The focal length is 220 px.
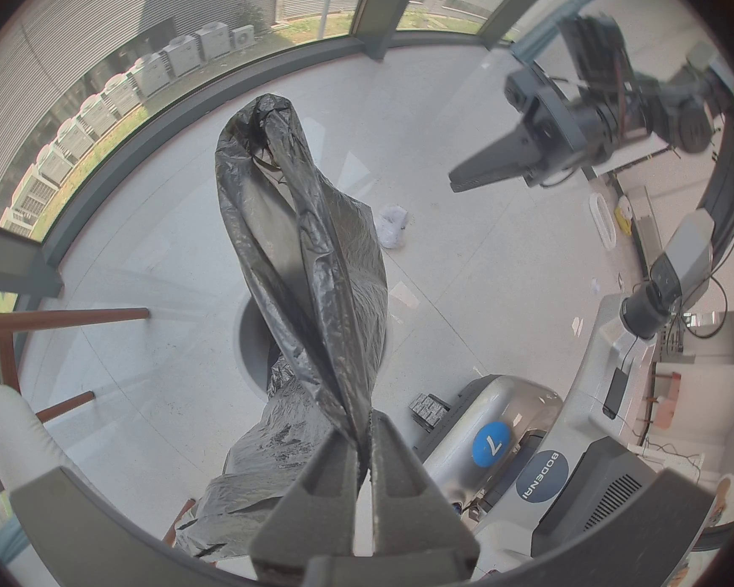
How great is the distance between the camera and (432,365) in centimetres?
61.9

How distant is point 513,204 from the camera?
802 millimetres

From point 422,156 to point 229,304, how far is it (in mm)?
753

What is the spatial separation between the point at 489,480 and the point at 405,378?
1.093ft

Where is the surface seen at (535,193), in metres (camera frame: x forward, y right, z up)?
(0.875, 0.827, 0.495)

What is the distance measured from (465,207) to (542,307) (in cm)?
55.4

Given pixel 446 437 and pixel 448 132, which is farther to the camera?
pixel 448 132

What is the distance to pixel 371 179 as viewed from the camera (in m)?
0.613

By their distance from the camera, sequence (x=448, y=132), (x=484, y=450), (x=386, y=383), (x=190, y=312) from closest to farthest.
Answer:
(x=484, y=450) → (x=190, y=312) → (x=386, y=383) → (x=448, y=132)

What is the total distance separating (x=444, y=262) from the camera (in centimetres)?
66.2

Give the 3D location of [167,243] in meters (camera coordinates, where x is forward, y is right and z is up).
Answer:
(0.428, -0.506, 0.134)

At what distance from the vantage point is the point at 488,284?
0.710 meters

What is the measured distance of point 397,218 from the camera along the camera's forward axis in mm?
538

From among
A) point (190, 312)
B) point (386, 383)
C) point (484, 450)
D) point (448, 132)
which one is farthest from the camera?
point (448, 132)

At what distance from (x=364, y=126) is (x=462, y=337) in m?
0.753

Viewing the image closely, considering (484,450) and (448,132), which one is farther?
(448,132)

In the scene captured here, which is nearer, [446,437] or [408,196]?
[446,437]

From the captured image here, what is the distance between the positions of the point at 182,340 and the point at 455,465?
667mm

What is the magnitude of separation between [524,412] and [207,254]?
2.767 ft

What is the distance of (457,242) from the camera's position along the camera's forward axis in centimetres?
68.5

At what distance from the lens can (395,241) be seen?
578 mm

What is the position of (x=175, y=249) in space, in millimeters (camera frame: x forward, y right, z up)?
(435, -477, 115)

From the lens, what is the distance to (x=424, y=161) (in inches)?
26.79
